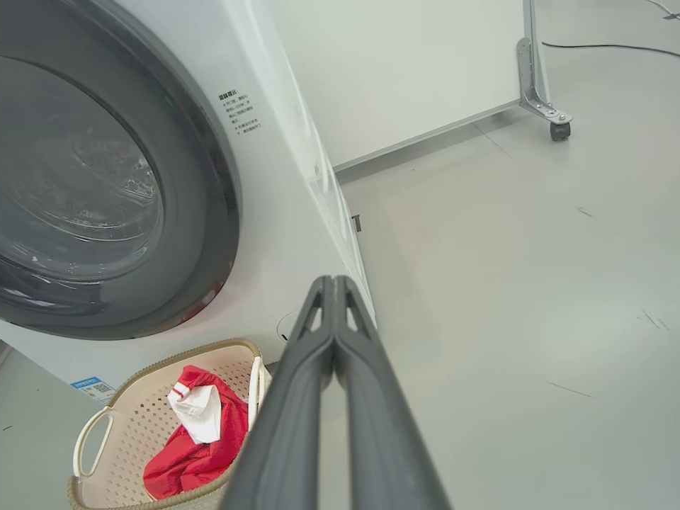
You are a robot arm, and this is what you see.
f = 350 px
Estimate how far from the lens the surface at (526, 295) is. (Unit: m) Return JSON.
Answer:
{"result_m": 0.608}
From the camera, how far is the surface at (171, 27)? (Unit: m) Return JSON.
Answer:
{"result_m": 0.279}
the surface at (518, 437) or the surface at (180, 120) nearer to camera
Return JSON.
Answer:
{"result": "surface at (180, 120)"}
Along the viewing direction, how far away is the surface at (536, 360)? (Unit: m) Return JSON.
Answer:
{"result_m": 0.516}
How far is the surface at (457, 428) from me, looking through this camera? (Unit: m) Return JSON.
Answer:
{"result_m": 0.482}
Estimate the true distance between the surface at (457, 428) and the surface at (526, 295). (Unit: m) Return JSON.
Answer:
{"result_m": 0.261}
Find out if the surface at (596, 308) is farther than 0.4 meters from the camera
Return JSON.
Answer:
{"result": true}
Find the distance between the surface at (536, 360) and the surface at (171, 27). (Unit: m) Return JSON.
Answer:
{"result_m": 0.596}
